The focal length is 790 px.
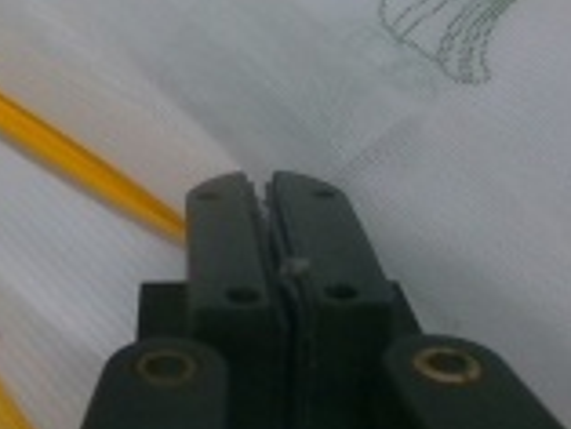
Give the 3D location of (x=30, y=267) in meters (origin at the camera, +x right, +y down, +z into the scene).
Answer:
(-0.039, 0.008, 0.116)

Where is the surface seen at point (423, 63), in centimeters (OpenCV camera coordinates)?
(2.2, -2.5, 13.2)

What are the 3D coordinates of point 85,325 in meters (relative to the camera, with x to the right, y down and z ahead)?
(-0.029, 0.016, 0.113)

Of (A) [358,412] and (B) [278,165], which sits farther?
(B) [278,165]

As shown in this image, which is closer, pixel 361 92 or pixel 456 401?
pixel 456 401

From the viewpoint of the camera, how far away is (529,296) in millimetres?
116

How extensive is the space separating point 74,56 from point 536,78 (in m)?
0.08

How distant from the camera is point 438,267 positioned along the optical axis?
0.12m

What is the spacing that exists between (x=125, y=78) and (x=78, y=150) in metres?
0.01

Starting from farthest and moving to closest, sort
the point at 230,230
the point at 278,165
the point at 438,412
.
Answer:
the point at 278,165, the point at 230,230, the point at 438,412

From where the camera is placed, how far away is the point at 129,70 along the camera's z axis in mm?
130

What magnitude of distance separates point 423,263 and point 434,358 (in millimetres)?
43

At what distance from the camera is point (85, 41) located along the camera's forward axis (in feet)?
0.43

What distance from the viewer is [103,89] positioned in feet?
0.42

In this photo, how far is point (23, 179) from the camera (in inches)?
4.80

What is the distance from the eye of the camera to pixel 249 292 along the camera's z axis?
8.0 cm

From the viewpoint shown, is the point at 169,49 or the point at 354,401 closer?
the point at 354,401

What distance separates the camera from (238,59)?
13.1 cm

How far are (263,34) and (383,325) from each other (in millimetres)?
69

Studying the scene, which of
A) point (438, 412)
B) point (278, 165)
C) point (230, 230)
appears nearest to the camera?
point (438, 412)

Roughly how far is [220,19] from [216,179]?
0.116ft

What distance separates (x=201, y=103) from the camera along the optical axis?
0.13 meters

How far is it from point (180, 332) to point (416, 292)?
0.04m
